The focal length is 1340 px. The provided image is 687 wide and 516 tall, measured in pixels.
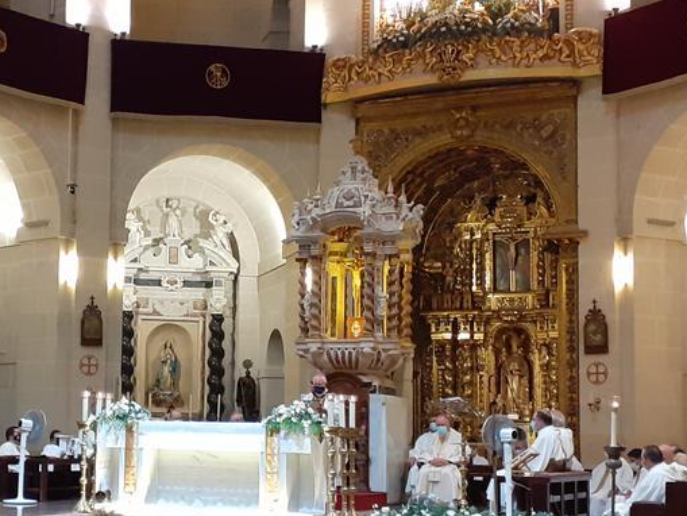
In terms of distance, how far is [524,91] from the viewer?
21.6 metres

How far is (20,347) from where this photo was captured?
69.7ft

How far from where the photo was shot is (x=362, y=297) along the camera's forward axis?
1934cm

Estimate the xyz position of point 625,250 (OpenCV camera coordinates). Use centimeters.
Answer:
(418, -10, 2091)

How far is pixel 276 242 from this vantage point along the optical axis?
24878 millimetres

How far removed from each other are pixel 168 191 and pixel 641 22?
9.52 metres

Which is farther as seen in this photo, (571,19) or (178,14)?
(178,14)

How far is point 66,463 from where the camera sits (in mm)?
19047

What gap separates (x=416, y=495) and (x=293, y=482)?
1454 millimetres

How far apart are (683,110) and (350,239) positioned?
5163 millimetres

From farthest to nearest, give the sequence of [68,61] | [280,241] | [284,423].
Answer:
[280,241] → [68,61] → [284,423]

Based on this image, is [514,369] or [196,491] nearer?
[196,491]

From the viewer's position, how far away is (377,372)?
1894 cm

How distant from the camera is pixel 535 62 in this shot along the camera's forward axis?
21083 millimetres

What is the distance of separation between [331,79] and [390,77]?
3.80 feet

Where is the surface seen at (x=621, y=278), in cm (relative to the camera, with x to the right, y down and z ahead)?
(411, 32, 2082)

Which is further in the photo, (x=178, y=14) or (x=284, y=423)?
(x=178, y=14)

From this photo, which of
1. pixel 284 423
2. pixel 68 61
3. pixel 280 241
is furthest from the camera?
pixel 280 241

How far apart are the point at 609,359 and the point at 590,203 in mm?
2418

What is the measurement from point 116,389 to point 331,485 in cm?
743

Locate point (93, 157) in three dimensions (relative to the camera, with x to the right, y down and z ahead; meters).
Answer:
(-4.03, -1.64, 21.42)

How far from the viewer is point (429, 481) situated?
1607 centimetres

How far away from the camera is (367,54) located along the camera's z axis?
2217cm
